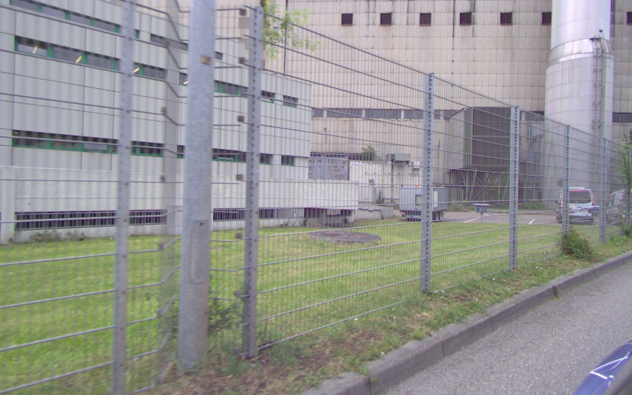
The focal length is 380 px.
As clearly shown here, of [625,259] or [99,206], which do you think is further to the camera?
[99,206]

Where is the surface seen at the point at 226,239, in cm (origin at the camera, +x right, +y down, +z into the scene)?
(-313, 141, 1323)

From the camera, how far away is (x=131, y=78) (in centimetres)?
211

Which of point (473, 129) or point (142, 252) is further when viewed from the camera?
point (473, 129)

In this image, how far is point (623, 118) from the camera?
48.7 m

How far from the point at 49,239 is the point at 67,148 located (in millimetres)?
6316

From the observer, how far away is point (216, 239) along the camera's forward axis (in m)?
13.3

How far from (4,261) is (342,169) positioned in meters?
42.0

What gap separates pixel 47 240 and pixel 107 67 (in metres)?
14.0

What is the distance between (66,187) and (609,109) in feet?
158

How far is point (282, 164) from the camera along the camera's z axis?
26.7 metres

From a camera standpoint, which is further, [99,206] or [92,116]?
[92,116]

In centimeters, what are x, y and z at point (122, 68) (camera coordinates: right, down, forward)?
(-108, -69, 206)

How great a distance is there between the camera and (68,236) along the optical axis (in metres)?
13.8

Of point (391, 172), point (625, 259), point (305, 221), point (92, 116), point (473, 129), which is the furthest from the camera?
point (391, 172)

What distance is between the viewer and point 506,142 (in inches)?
229

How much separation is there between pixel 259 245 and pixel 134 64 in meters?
8.76

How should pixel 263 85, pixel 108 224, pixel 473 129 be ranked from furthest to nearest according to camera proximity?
pixel 473 129
pixel 108 224
pixel 263 85

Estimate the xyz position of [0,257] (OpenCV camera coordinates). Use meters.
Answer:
(-8.45, 1.56, 9.89)

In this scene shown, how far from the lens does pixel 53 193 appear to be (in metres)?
13.4

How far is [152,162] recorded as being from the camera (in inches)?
802

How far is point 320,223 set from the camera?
73.1ft

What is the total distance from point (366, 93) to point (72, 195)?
14020mm
